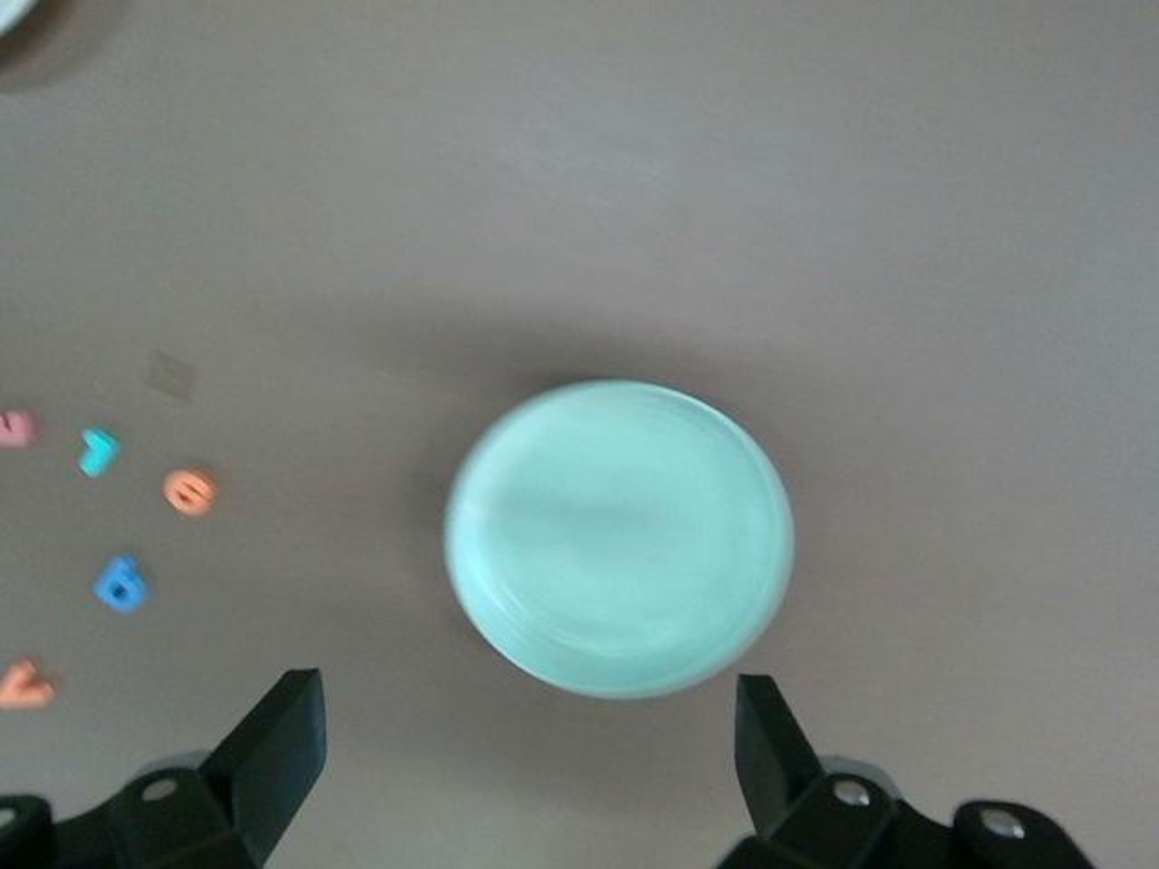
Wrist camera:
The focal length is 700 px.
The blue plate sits 42.3 centimeters from the camera.
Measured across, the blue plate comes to 20.2 centimeters.
